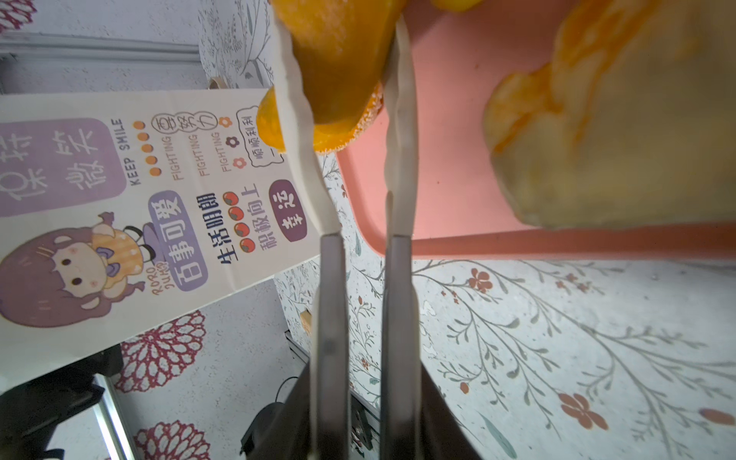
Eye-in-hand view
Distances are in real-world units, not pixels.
**How much is the distance from the spot at column 168, row 349 to the spot at column 85, row 21? Answer in a sentence.**
From the spot at column 168, row 349 to the spot at column 85, row 21 it is 66.6 centimeters.

**Give me the depth of the spot at column 168, row 349. Answer in a sentence.**
Measured from the camera, the spot at column 168, row 349 is 59.0 centimeters away.

**I want to know how far the spot at column 85, row 21 is from the camera. Answer in a sentence.**
The range from the camera to the spot at column 85, row 21 is 51.7 centimeters.

**How far does the camera sit from the spot at column 454, row 123? Answer in a sentence.**
The spot at column 454, row 123 sits 13.9 centimeters from the camera.

**What depth does the camera see the spot at column 216, row 209 at? Answer in a sentence.**
From the lens, the spot at column 216, row 209 is about 26.6 centimeters away.

**From the camera, how far is the spot at column 132, row 208? Answer in a sentence.**
The camera is separated from the spot at column 132, row 208 by 23.5 centimeters.

